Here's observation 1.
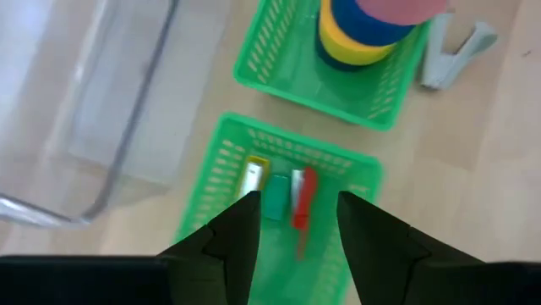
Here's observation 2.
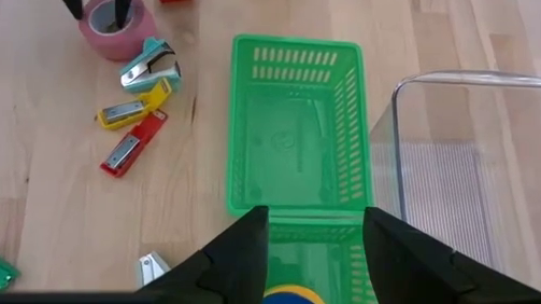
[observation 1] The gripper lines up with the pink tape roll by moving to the right.
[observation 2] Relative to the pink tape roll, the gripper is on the right.
